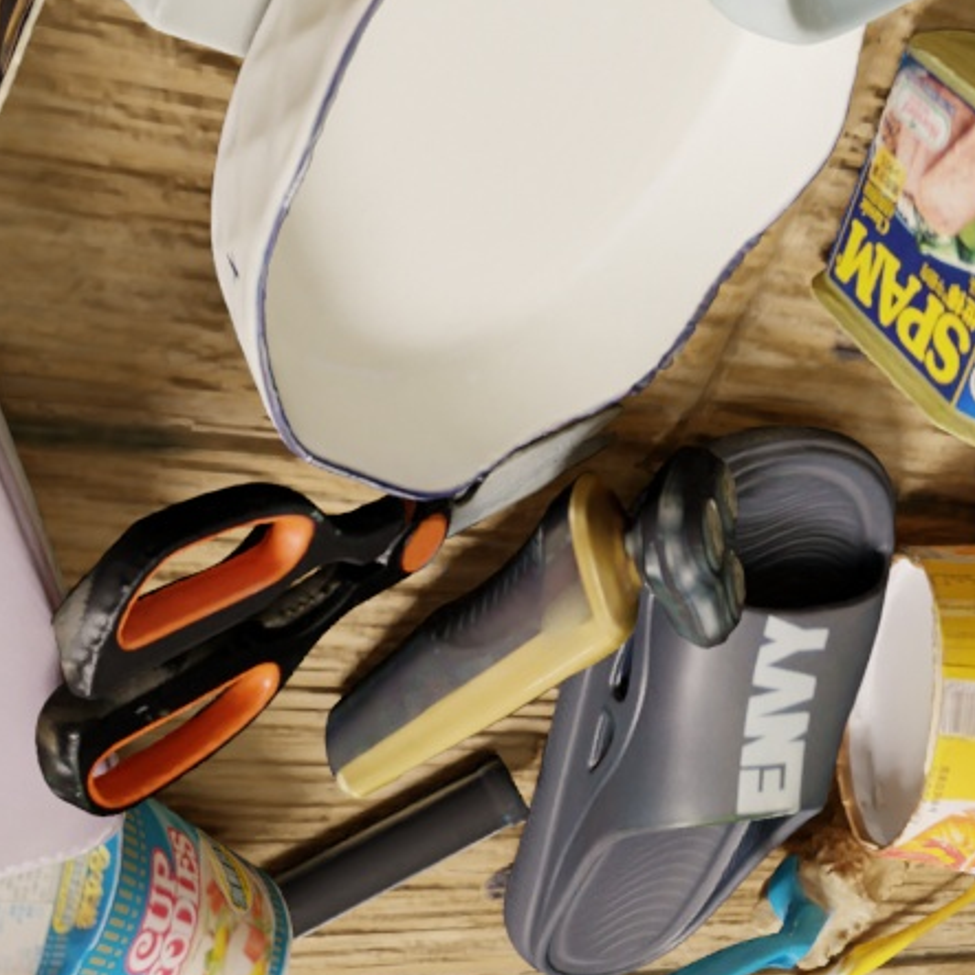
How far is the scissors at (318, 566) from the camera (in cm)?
56.5
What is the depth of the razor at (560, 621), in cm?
63.4
